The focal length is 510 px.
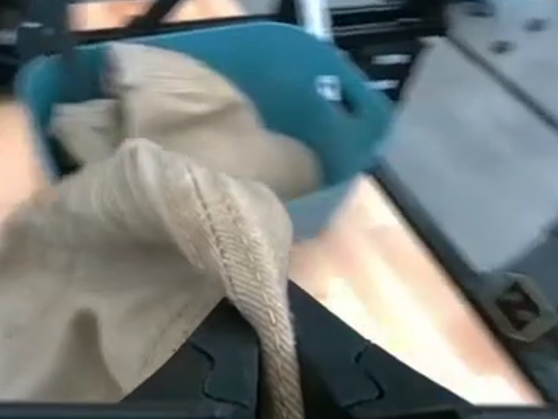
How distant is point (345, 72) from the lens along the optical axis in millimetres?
480

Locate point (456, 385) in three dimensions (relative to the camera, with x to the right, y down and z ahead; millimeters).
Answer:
(137, 137, 412)

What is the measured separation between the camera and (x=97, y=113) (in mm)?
390

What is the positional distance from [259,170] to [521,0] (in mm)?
3086

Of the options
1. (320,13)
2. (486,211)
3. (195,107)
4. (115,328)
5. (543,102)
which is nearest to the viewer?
(115,328)

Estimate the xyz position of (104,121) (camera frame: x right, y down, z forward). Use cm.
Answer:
(-13.8, -6.9, 38.6)

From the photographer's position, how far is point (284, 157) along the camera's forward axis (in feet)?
1.56

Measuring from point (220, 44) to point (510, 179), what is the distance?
5.626 ft

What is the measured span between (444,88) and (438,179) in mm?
632

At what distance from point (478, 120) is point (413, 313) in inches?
76.34

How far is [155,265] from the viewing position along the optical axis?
0.407 ft

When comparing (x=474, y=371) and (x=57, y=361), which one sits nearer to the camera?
(x=57, y=361)

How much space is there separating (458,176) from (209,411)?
2012mm

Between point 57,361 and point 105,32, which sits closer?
point 57,361

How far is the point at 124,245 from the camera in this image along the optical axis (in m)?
0.13

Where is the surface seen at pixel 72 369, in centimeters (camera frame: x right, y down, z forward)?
(-6.1, 4.8, 14.4)

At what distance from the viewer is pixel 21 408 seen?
32 millimetres

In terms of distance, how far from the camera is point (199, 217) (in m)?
0.10

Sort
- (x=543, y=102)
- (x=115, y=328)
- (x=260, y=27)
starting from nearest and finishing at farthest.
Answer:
1. (x=115, y=328)
2. (x=260, y=27)
3. (x=543, y=102)

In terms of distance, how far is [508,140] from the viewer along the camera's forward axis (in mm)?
2130

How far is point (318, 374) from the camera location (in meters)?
0.07

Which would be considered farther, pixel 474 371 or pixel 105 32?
pixel 105 32

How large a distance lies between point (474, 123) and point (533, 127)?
0.815ft
